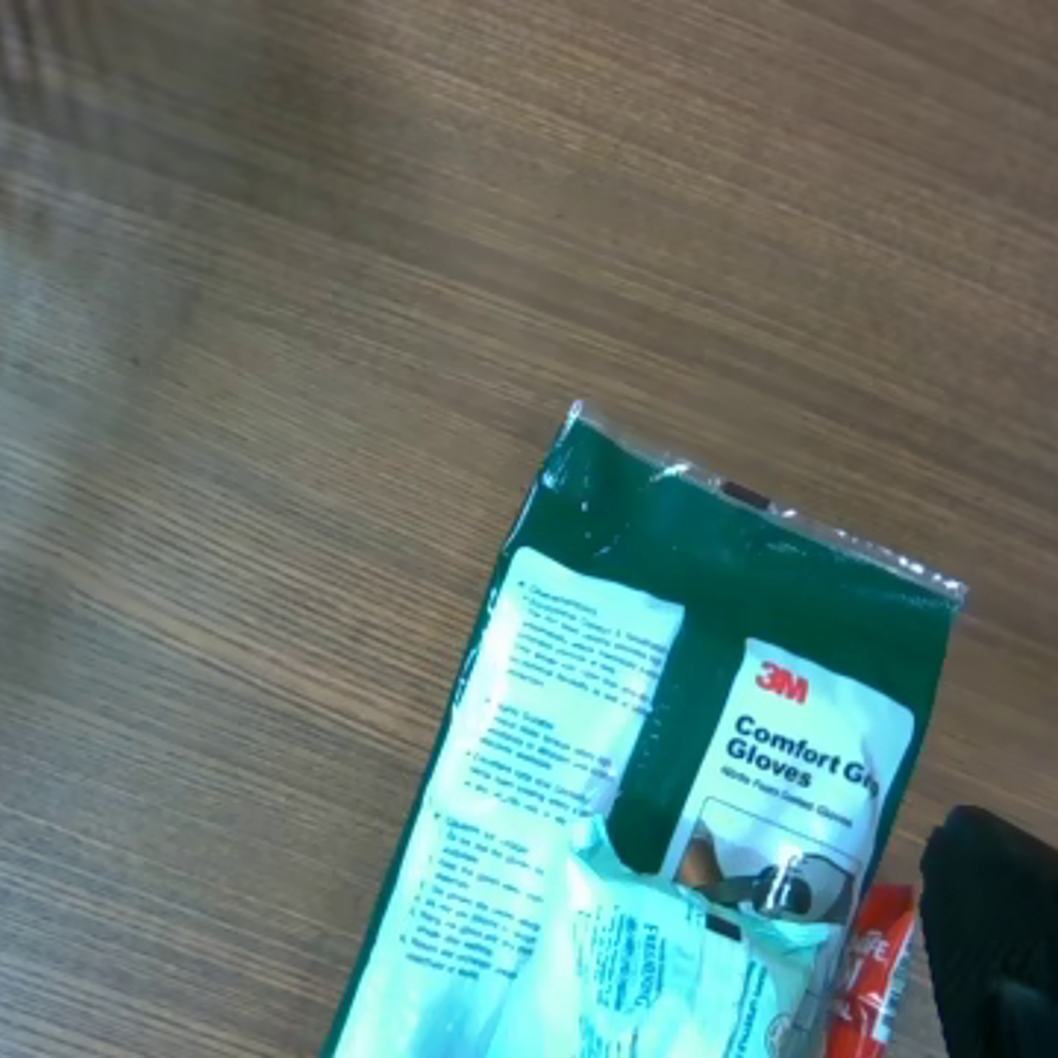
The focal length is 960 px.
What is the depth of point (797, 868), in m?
0.264
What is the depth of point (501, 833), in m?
0.255
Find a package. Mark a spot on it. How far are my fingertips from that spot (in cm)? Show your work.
Where the fingertips would meet: pixel (420, 870), depth ≈ 9.5 cm
Package: pixel (697, 689), depth ≈ 26.9 cm
Forward = object depth − fingertip depth = 26.9 − 9.5 = 17.4 cm
Right of the fingertips ≈ 7.7 cm
Down from the fingertips ≈ 1.1 cm
Straight-line distance = √(forward² + right² + down²) = √(17.4² + 7.7² + 1.1²) = 19.1 cm
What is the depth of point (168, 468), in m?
0.283
